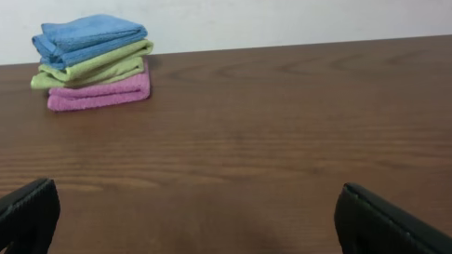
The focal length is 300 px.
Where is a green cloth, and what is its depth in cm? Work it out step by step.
Position in the image: (114, 65)
Endpoints: (30, 84), (142, 57)
Size in the image = sqrt((142 - 30)^2 + (84 - 57)^2) = 115 px
Physical size: about 17.9 cm
Depth = focal length * physical size / size in the image = 300 * 17.9 / 115 = 46.7 cm
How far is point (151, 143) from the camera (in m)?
0.39
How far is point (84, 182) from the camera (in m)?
0.33
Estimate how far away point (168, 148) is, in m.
0.38
